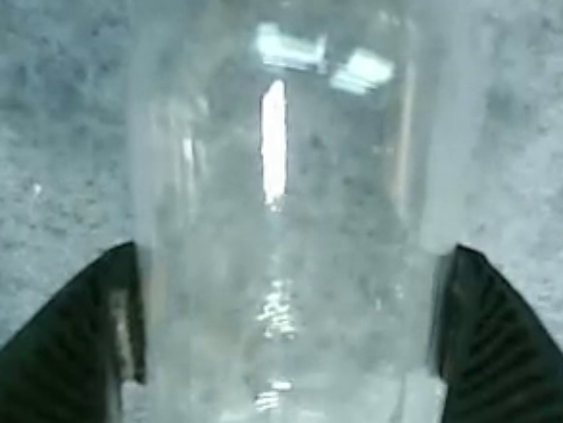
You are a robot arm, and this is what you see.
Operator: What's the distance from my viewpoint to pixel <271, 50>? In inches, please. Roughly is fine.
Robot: 4 in
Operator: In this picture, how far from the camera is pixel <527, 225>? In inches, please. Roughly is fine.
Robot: 5 in
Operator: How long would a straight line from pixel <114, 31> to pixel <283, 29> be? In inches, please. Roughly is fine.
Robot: 1 in
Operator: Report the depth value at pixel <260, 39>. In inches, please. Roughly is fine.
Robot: 4 in
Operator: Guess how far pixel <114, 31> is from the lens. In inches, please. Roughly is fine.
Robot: 5 in
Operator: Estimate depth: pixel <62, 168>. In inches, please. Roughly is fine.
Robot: 5 in
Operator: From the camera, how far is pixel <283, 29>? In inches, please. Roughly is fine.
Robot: 4 in
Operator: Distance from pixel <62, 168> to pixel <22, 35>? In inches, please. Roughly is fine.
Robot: 1 in
